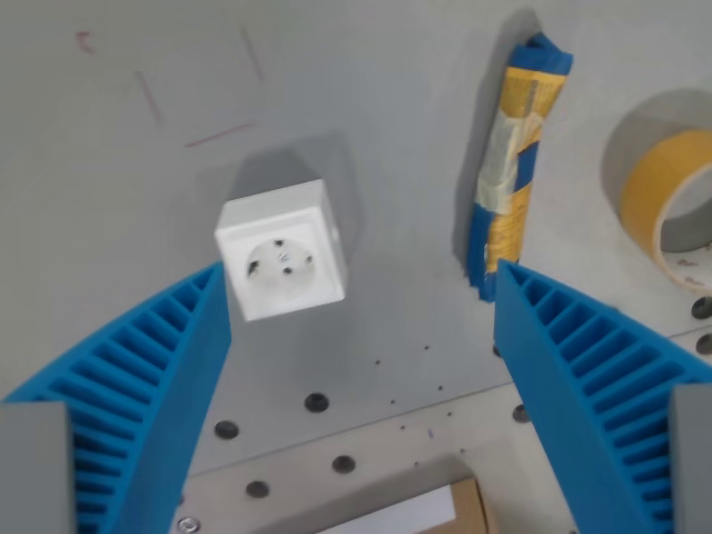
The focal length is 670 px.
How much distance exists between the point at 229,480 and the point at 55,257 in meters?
0.21

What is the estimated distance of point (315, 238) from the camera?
379 mm

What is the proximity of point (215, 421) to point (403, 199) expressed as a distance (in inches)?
8.47

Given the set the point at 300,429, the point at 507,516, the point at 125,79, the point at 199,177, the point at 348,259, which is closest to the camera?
the point at 125,79

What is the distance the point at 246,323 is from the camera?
0.46 meters

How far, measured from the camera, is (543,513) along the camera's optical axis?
1.776 ft

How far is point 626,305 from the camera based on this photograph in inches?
18.17

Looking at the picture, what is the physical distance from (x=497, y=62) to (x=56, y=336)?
33.5 cm

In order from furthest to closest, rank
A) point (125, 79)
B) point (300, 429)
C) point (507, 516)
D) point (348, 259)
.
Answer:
point (507, 516) > point (300, 429) > point (348, 259) > point (125, 79)

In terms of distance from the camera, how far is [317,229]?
0.38 metres

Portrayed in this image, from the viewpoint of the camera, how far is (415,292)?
45.2cm

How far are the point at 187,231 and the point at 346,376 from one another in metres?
0.15

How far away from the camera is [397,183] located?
0.42 m

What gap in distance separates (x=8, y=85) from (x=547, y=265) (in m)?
0.34

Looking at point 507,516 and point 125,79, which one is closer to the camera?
point 125,79

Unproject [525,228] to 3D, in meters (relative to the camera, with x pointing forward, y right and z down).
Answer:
(0.434, 0.107, -0.029)

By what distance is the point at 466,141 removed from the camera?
408 millimetres

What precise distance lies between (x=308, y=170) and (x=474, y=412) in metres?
0.22

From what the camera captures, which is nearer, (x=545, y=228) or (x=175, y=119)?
(x=175, y=119)

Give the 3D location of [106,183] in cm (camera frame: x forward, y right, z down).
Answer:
(41.3, -15.5, -5.6)

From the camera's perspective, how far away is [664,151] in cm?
40.1

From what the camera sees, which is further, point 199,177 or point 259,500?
point 259,500

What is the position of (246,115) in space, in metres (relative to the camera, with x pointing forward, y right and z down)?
(0.398, -0.067, -0.094)
